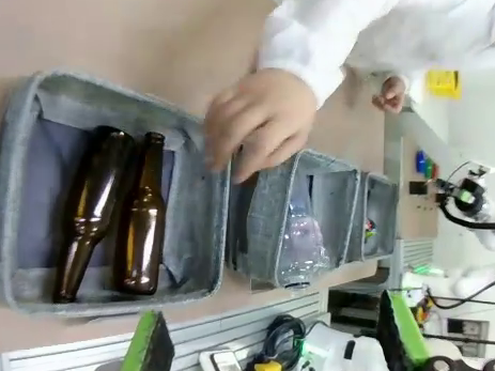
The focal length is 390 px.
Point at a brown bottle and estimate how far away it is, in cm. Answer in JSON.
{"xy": [143, 214], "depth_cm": 43.8}
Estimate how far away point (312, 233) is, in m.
0.694
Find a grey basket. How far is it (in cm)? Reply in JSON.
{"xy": [50, 116], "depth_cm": 36.5}
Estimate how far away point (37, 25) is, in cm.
34.8
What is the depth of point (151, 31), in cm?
47.9
